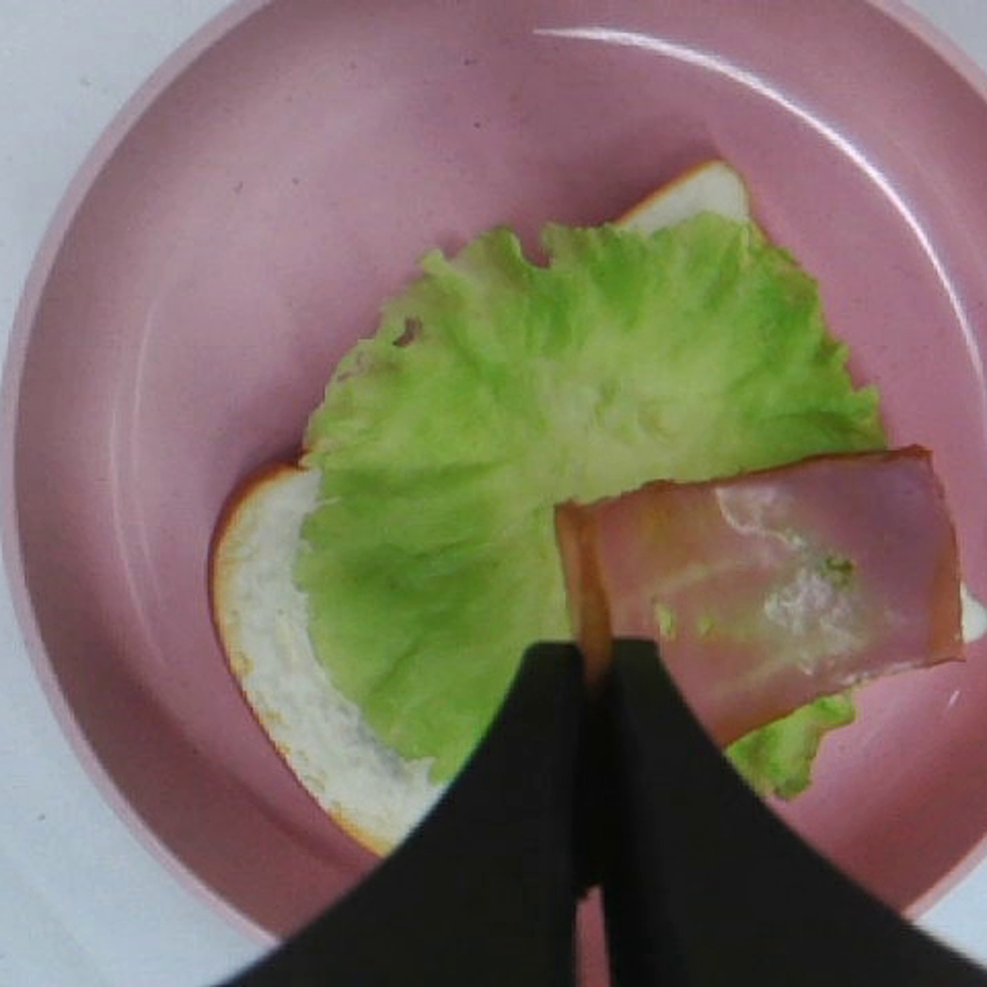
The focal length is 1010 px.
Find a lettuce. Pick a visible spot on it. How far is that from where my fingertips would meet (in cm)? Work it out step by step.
Where the fingertips would meet: at (583, 715), depth ≈ 12.1 cm
Lettuce: at (527, 453), depth ≈ 18.5 cm
Forward = object depth − fingertip depth = 18.5 − 12.1 = 6.4 cm
Right of the fingertips ≈ -1.0 cm
Down from the fingertips ≈ -3.1 cm
Total distance = √(forward² + right² + down²) = √(6.4² + (-1.0)² + (-3.1)²) = 7.2 cm
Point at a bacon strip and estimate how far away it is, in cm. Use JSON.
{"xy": [772, 585], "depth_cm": 16.6}
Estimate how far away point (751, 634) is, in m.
0.164
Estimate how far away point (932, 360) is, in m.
0.213
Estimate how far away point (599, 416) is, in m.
0.187
